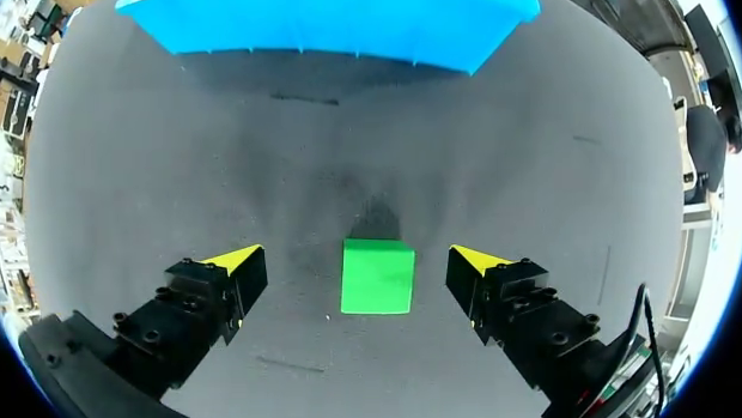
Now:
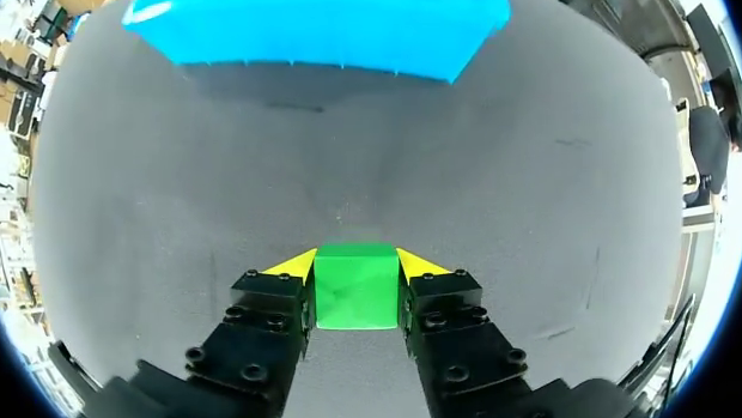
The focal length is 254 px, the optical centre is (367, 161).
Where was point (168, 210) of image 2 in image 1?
[165, 211]
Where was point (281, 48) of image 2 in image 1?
[291, 35]
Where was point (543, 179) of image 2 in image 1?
[559, 176]
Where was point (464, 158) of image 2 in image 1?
[484, 154]
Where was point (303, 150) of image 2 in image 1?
[315, 145]
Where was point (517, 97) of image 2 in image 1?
[533, 93]
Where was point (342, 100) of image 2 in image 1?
[357, 91]
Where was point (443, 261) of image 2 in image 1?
hidden
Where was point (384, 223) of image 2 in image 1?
[403, 223]
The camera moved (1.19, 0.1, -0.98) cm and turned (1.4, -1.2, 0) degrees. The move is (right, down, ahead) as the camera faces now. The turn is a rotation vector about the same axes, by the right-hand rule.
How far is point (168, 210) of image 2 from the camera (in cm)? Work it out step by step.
In image 1: (165, 211)
Lens distortion: too large to triangulate
Depth ≈ 13.1 cm
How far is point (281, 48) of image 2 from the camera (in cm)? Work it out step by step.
In image 1: (291, 35)
Lens distortion: too large to triangulate
Depth ≈ 13.6 cm
